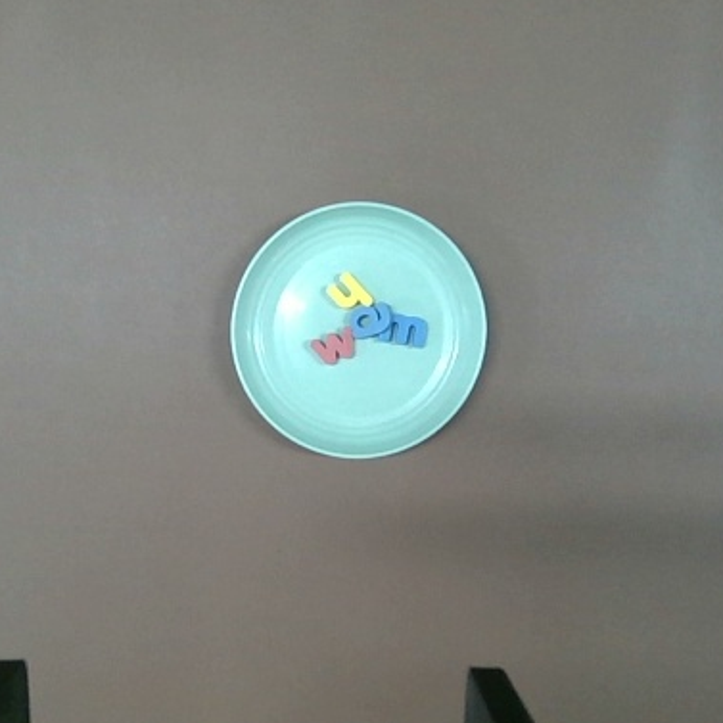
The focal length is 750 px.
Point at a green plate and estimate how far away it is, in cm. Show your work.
Location: (363, 405)
Opposite edges: (231, 330), (486, 330)
Apparent size = 486 - 231 = 255 px
True size ≈ 20.0 cm
Depth = focal length × true size / apparent size = 750 × 20.0 / 255 = 58.8 cm
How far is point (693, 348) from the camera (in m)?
0.601
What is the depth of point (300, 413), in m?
0.607
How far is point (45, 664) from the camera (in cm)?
65.1
